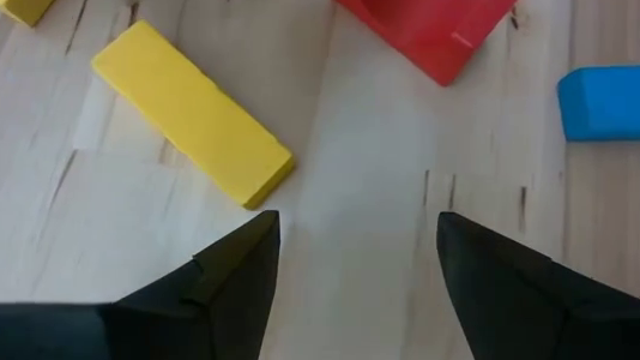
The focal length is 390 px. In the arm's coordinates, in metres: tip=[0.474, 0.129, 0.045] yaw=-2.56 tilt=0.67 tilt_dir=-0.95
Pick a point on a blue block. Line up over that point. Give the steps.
Blue block: at (634, 105)
Spot straight below the gripper: (357, 243)
Error right in the image ≈ 0.100 m
Error up in the image ≈ 0.046 m
Image right, in the arm's axes = (cos(yaw), sin(yaw)) = (cos(-2.56), sin(-2.56)) = (-0.836, -0.549)
Image up, in the arm's axes = (-sin(yaw), cos(yaw)) = (0.549, -0.836)
Move = error right × image right + error up × image up = 0.100 × (-0.836, -0.549) + 0.046 × (0.549, -0.836) = (-0.058, -0.093) m
Target = tip + move = (0.474, 0.129) + (-0.058, -0.093) = (0.416, 0.036) m
Distance to move = √((-0.058)² + (-0.093)²) = 0.110 m
Lined up to begin with (within 0.02 m)? 0.110 ≥ 0.02, so no
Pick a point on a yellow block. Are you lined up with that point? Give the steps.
Yellow block: at (191, 111)
Spot straight below the gripper: (357, 243)
Error right in the image ≈ -0.057 m
Error up in the image ≈ 0.042 m
Image right, in the arm's axes = (cos(yaw), sin(yaw)) = (cos(-2.56), sin(-2.56)) = (-0.836, -0.549)
Image up, in the arm's axes = (-sin(yaw), cos(yaw)) = (0.549, -0.836)
Move = error right × image right + error up × image up = -0.057 × (-0.836, -0.549) + 0.042 × (0.549, -0.836) = (0.071, -0.004) m
Target = tip + move = (0.474, 0.129) + (0.071, -0.004) = (0.545, 0.125) m
Distance to move = √(0.071² + (-0.004)²) = 0.071 m
Lined up (within 0.02 m)? 0.071 ≥ 0.02, so no
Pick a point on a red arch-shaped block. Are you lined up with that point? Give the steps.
Red arch-shaped block: at (418, 10)
Spot straight below the gripper: (357, 243)
Error right in the image ≈ 0.024 m
Error up in the image ≈ 0.084 m
Image right, in the arm's axes = (cos(yaw), sin(yaw)) = (cos(-2.56), sin(-2.56)) = (-0.836, -0.549)
Image up, in the arm's axes = (-sin(yaw), cos(yaw)) = (0.549, -0.836)
Move = error right × image right + error up × image up = 0.024 × (-0.836, -0.549) + 0.084 × (0.549, -0.836) = (0.026, -0.083) m
Target = tip + move = (0.474, 0.129) + (0.026, -0.083) = (0.500, 0.046) m
Distance to move = √(0.026² + (-0.083)²) = 0.087 m
Lined up (within 0.02 m)? 0.087 ≥ 0.02, so no
